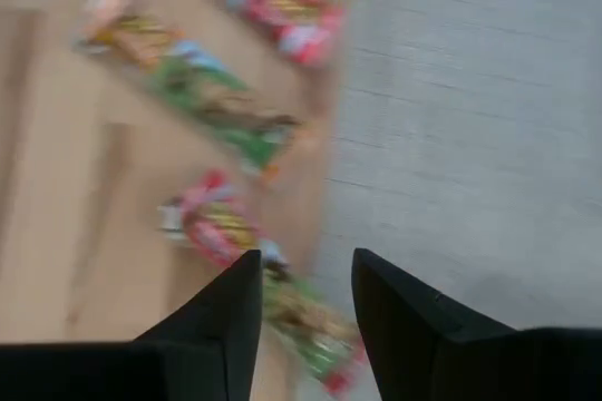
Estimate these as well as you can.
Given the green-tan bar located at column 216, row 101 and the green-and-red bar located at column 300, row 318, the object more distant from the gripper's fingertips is the green-tan bar.
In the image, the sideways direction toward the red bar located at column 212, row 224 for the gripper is left.
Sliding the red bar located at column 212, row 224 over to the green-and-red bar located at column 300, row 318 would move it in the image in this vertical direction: down.
